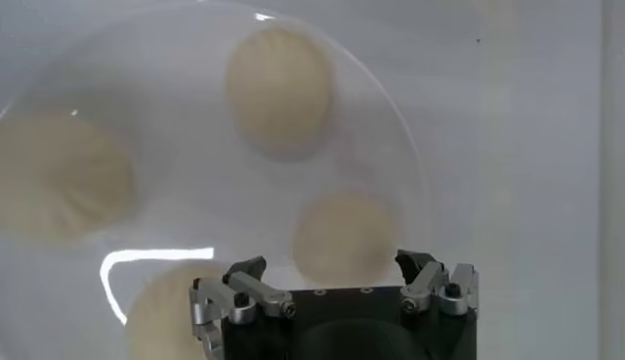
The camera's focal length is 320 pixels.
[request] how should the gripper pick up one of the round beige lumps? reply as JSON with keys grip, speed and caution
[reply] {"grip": "light, from both sides", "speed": "slow", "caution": "may be soft, so don't squeeze hard"}
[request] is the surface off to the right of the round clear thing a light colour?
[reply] Yes, it's pale grey or white.
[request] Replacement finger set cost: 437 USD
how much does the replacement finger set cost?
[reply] 437 USD
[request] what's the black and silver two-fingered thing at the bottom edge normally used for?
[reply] It's a gripper, used for grasping and moving objects.
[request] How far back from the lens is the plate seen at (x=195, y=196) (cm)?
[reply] 25.0 cm
